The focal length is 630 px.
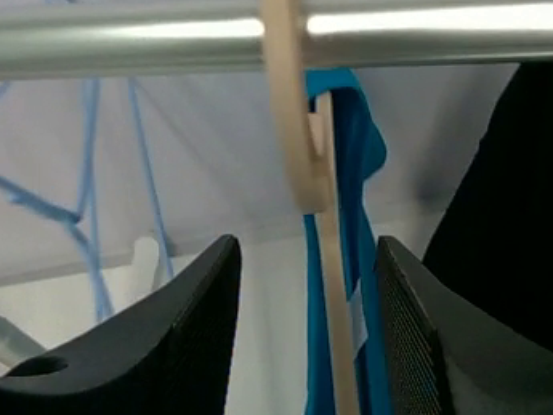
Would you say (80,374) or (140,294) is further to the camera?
(140,294)

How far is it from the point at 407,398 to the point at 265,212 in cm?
59.1

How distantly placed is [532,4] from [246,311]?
22.31 inches

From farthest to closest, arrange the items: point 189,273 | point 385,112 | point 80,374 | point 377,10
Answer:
point 385,112 → point 377,10 → point 189,273 → point 80,374

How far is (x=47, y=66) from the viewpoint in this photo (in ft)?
0.529

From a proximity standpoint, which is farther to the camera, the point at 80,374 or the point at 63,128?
the point at 63,128

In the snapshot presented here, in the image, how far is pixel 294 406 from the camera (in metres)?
0.620

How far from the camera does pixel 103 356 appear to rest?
0.081 meters

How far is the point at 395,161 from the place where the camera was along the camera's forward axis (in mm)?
641

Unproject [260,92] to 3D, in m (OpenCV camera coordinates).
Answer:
(-0.014, -0.099, 0.526)

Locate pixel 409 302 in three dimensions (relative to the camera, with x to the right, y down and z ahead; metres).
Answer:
(0.022, 0.015, 0.102)

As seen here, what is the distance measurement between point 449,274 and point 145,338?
51.4 centimetres

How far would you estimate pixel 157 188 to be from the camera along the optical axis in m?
0.628

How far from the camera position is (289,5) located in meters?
0.132

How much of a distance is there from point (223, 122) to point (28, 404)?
0.517 meters

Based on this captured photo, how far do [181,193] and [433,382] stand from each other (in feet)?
1.887

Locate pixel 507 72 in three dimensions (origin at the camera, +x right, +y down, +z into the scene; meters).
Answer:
(0.207, -0.122, 0.541)

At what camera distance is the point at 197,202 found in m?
0.660

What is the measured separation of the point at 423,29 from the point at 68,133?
452 mm

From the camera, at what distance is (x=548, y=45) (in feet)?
0.471

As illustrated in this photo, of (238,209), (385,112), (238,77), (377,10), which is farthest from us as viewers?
(238,209)

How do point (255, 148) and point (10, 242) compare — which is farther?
point (10, 242)

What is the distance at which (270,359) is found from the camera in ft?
2.120
